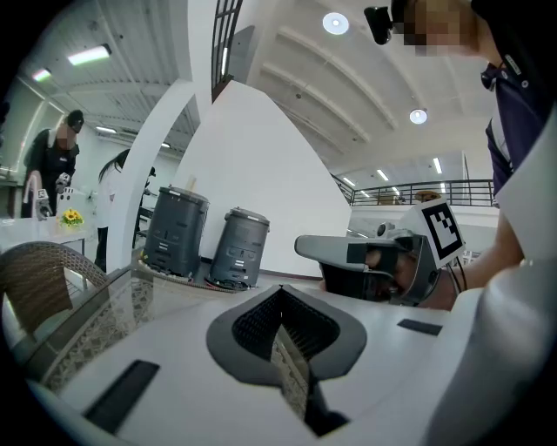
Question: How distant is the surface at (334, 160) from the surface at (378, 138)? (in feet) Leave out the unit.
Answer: 8.6

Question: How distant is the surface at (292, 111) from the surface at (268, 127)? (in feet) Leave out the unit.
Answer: 12.5

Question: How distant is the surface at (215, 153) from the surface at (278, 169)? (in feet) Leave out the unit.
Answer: 3.7

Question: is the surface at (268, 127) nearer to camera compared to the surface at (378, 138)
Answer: yes

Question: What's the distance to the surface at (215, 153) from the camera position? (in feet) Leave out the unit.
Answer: 6.1

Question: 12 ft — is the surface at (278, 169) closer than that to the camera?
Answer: yes

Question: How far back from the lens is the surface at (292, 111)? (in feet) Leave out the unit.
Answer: 14.9

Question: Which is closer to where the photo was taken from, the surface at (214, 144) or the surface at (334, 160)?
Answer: surface at (214, 144)

